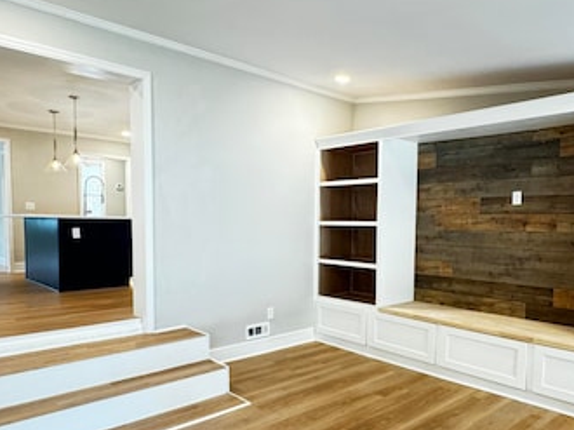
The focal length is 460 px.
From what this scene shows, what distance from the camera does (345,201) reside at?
511 cm

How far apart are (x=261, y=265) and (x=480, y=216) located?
2075mm

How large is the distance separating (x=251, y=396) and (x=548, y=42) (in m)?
3.23

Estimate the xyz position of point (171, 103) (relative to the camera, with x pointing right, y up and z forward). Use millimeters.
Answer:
(-888, 851, 3755)

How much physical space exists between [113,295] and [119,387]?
243 centimetres

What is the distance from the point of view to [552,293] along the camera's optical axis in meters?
3.54

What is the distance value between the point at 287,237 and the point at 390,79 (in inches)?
69.9

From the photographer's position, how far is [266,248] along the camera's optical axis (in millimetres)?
4408

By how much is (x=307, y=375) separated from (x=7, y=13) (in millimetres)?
3275

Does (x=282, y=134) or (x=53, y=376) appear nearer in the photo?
(x=53, y=376)

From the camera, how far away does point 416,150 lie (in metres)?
4.55

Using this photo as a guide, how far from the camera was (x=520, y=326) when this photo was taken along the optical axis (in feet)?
11.4

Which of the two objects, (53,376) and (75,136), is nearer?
(53,376)

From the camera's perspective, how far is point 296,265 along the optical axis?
15.3 feet

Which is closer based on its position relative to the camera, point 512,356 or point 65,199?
point 512,356

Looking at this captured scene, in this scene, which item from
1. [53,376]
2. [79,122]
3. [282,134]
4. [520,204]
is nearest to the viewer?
[53,376]

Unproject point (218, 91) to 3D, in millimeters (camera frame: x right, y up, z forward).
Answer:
(-559, 1023, 4034)

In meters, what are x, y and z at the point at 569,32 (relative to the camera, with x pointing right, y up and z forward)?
(1.81, 1.14, 2.88)

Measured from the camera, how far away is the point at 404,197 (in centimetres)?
446

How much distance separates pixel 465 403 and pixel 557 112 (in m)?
2.17

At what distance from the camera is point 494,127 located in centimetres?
368

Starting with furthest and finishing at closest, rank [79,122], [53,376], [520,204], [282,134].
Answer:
[79,122] > [282,134] > [520,204] > [53,376]

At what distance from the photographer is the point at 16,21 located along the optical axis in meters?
3.10
